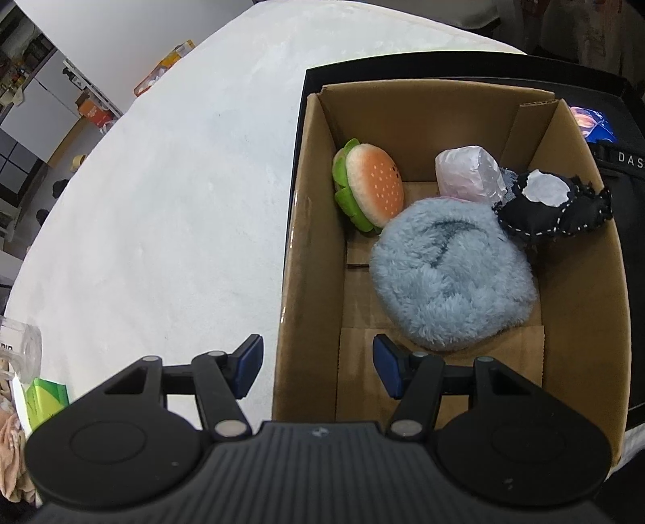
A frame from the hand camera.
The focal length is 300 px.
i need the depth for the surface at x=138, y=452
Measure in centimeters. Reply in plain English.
Looking through the camera, the surface at x=138, y=452 is about 4.5 centimeters away.
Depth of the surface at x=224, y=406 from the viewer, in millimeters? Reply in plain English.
The camera is separated from the surface at x=224, y=406 by 68 millimeters.
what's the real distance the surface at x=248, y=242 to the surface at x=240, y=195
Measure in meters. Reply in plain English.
As the crow flies, the surface at x=248, y=242 to the surface at x=240, y=195 is 0.053 meters.
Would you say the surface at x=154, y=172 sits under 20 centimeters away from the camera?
no
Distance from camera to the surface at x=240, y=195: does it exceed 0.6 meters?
no
